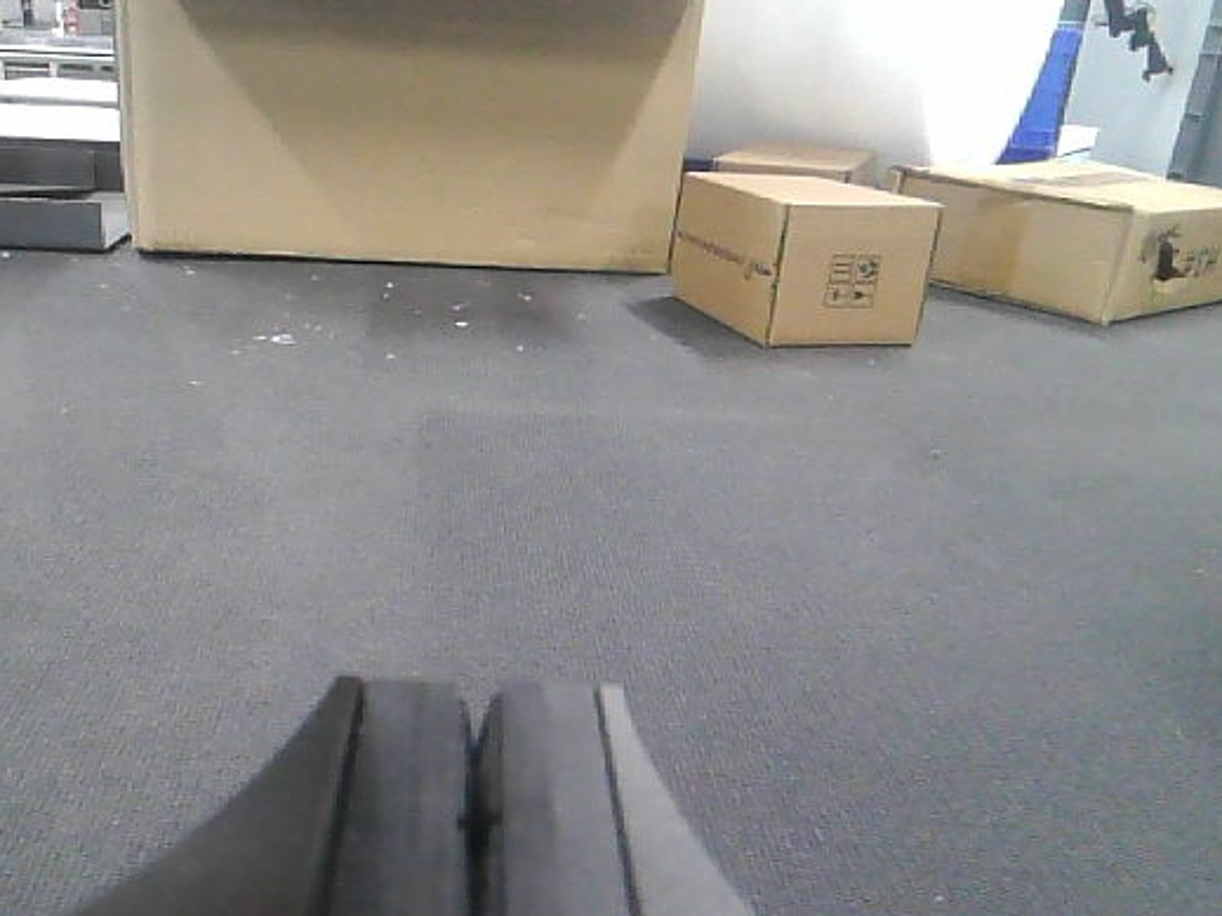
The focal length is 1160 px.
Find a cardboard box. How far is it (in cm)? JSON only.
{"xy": [799, 260], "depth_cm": 75.4}
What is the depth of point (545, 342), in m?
0.761
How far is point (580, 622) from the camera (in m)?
0.418
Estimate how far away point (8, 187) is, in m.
0.941
